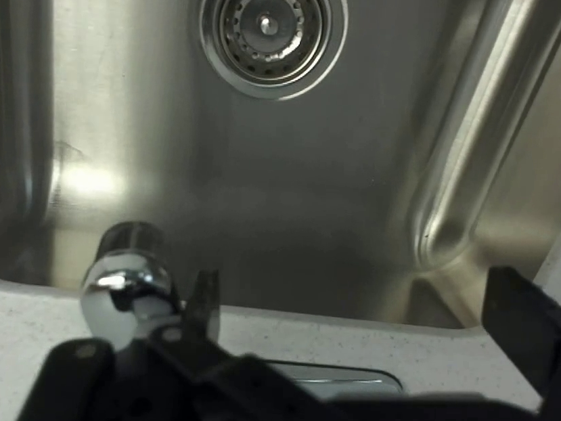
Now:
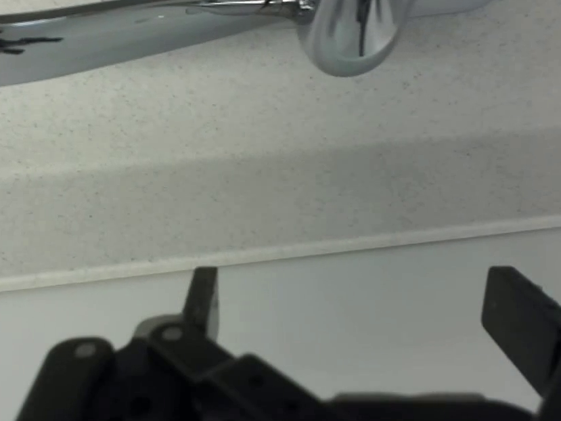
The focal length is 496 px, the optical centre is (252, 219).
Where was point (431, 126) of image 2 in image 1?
out of view
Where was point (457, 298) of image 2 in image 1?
out of view
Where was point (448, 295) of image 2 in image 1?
out of view
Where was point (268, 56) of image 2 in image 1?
out of view
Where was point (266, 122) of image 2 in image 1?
out of view
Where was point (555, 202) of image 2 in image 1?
out of view
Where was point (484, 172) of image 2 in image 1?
out of view
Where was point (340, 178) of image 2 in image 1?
out of view
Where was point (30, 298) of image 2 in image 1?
out of view
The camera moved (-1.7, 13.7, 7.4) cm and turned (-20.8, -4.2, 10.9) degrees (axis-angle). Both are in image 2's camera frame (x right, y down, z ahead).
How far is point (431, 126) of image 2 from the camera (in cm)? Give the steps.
In image 1: out of view, so can't triangulate
Depth by eye ≈ 40.7 cm
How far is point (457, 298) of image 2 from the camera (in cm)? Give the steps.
In image 1: out of view, so can't triangulate
Depth by eye ≈ 31.3 cm
